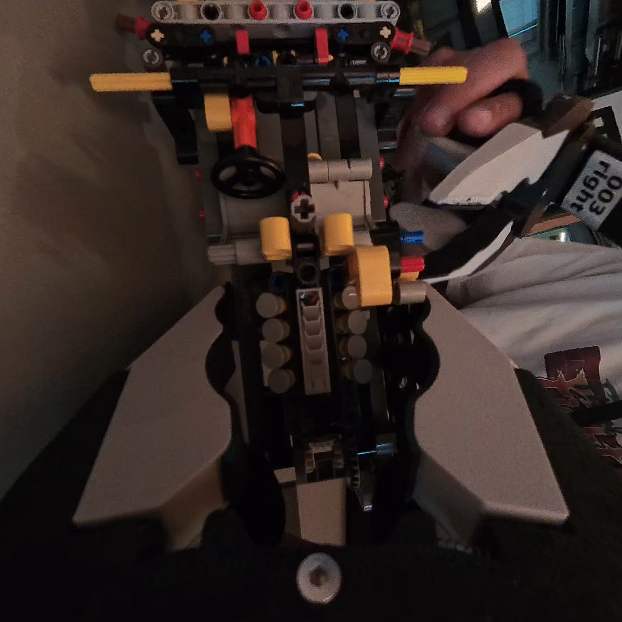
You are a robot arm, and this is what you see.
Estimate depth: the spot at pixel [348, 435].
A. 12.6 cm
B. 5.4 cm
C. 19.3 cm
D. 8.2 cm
A. 12.6 cm
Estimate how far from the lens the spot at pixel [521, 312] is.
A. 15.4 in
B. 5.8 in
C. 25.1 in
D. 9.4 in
A. 15.4 in
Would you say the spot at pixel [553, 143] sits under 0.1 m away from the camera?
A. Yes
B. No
B. No
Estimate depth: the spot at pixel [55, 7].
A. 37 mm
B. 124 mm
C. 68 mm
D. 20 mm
B. 124 mm
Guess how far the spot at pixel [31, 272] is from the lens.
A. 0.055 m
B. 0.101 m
B. 0.101 m
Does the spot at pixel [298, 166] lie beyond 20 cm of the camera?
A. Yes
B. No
B. No
